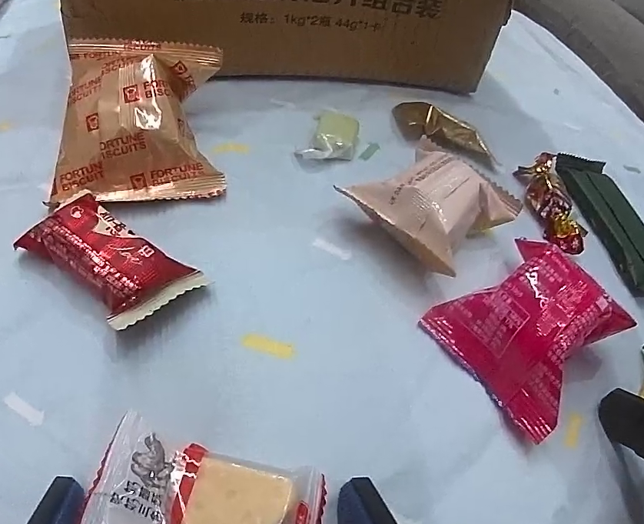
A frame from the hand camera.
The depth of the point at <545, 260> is 14.7 cm.
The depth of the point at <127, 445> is 11.0 cm.
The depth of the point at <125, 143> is 16.0 cm.
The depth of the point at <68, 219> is 13.5 cm.
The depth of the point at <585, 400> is 15.3 cm.
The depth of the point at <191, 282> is 14.1 cm.
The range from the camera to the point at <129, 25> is 19.2 cm.
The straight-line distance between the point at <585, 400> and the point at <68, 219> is 19.2 cm.
